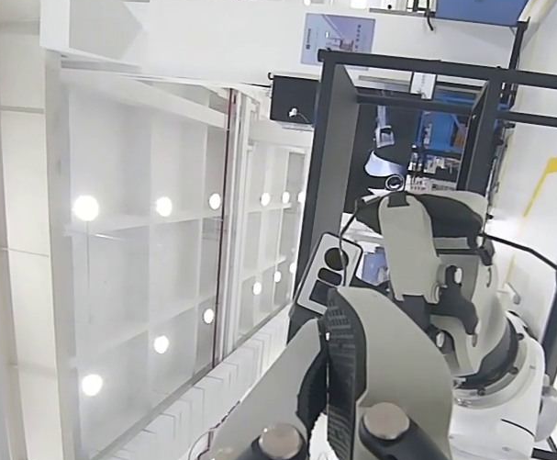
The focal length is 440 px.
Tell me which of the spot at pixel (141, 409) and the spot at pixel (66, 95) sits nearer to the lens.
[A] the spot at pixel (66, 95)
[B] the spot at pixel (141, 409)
A

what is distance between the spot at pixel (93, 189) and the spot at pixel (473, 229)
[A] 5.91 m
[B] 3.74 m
B

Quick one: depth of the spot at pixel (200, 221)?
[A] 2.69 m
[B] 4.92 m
B

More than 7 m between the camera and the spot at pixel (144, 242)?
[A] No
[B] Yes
A

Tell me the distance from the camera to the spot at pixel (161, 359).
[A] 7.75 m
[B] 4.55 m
B

